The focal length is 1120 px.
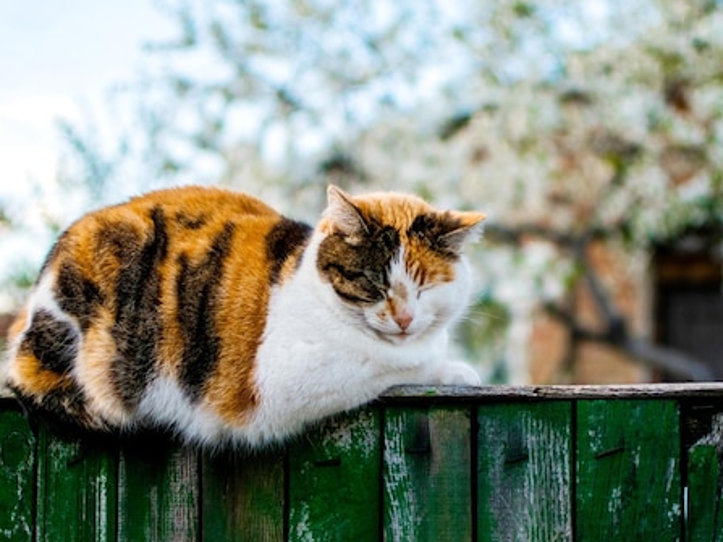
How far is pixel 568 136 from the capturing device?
352 inches

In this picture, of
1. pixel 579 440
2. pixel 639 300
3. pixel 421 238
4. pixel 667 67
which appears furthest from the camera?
pixel 639 300

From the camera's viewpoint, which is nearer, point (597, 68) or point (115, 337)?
point (115, 337)

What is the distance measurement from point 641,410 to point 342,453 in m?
0.61

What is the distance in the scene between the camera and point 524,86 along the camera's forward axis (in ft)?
27.6

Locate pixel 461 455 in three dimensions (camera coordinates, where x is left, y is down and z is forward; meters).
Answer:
(-0.20, 0.36, 2.19)

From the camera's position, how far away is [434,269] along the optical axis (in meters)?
2.50

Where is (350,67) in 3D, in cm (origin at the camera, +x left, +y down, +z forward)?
(9, -155, 856)

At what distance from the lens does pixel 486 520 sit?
216 cm

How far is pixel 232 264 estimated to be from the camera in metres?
2.58

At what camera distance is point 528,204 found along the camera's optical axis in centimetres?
947

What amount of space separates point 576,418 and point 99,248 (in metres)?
1.20

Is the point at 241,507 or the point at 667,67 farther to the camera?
the point at 667,67

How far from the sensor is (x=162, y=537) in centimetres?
239

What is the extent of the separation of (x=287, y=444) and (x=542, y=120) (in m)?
6.53

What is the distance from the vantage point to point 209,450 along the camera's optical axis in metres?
2.40

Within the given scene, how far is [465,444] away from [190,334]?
2.29 ft

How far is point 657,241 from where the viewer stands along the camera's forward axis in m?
9.69

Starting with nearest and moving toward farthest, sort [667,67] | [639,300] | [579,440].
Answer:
[579,440], [667,67], [639,300]

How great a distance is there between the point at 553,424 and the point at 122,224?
116 centimetres

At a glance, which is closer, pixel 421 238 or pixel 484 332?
pixel 421 238

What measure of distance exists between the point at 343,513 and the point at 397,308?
44cm

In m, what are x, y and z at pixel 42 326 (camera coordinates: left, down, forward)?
(0.73, 0.13, 2.62)
